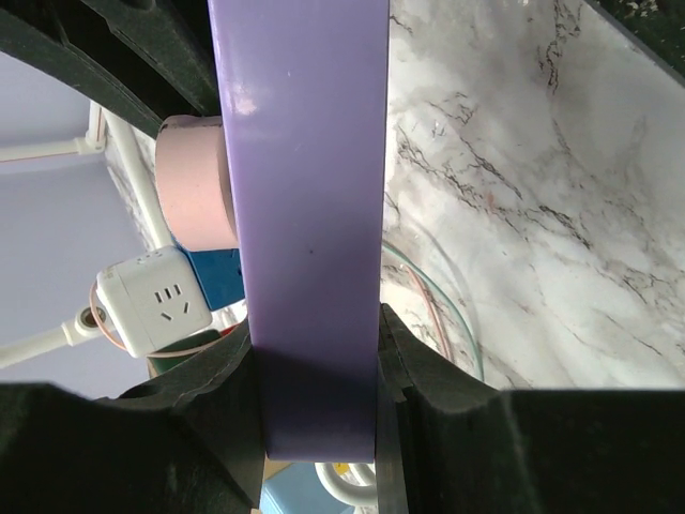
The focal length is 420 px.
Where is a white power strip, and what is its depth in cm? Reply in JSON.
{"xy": [151, 295], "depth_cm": 28.8}
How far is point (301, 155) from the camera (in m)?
0.082
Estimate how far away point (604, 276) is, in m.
0.195
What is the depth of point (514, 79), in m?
0.201
